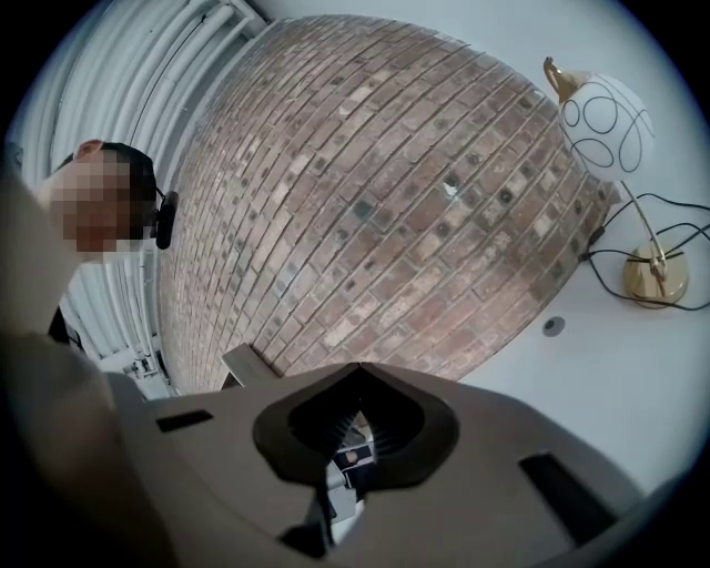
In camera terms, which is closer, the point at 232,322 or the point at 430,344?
the point at 430,344

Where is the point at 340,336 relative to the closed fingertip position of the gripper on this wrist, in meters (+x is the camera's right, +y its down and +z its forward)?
(-0.046, 0.102, 0.367)

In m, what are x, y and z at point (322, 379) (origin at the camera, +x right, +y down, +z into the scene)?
(-0.019, 0.051, 0.081)

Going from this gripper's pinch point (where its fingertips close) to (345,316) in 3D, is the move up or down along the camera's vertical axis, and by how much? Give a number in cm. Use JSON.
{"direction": "down", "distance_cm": 3.9}

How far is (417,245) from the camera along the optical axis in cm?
36.7

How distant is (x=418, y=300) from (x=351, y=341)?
0.221 metres

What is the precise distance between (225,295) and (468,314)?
0.858 meters

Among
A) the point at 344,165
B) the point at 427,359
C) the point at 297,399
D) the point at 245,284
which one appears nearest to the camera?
the point at 297,399

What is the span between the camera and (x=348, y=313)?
1.475 ft

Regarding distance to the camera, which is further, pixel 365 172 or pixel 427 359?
pixel 427 359

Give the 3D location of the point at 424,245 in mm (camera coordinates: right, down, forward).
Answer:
(150, -85, 363)

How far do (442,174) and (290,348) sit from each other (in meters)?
0.678

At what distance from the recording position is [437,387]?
0.070m

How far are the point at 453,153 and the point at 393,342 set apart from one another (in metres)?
0.490

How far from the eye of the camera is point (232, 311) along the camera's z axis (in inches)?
23.80

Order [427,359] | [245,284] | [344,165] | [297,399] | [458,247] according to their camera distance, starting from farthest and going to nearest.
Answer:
1. [245,284]
2. [427,359]
3. [344,165]
4. [458,247]
5. [297,399]

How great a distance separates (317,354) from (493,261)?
1.822ft

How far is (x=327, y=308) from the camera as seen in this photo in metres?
0.465

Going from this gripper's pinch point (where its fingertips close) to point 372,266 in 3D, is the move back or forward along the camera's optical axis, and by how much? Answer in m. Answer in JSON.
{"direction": "forward", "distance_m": 0.299}

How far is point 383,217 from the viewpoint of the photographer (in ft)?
1.229

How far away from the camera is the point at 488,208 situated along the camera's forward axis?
0.304m

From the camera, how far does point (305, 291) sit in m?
0.473

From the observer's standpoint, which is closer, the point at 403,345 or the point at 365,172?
the point at 365,172

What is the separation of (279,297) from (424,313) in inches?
17.01

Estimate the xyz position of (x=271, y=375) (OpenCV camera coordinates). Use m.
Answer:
(-0.343, 0.364, 0.572)

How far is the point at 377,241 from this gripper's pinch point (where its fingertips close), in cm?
32.6

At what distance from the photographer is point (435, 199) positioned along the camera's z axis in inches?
13.17
